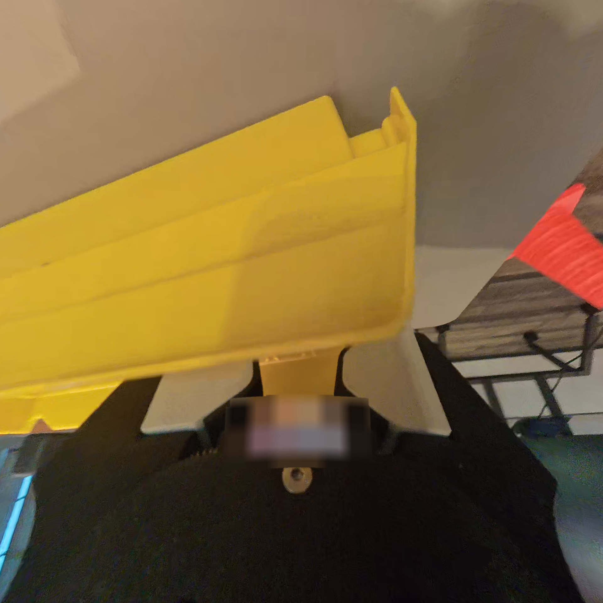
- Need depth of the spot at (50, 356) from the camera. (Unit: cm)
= 7.8
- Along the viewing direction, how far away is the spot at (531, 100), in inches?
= 4.1
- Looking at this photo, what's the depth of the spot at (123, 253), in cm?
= 8.7
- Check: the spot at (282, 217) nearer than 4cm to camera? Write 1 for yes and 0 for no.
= 0
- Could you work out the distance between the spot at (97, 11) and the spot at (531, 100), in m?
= 0.160
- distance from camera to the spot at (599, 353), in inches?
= 109.0
